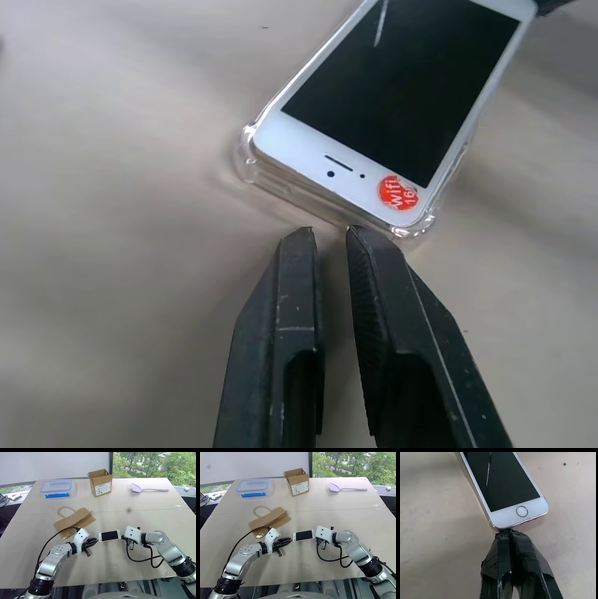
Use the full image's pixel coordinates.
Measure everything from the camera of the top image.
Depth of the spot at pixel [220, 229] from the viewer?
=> 10.4 cm.
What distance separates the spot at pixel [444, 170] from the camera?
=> 10.9 cm.
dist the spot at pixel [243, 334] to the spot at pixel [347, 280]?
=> 4.7 cm.
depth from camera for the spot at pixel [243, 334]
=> 6.3 cm.
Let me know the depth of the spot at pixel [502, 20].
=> 14.2 cm.
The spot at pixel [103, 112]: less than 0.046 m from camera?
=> No.
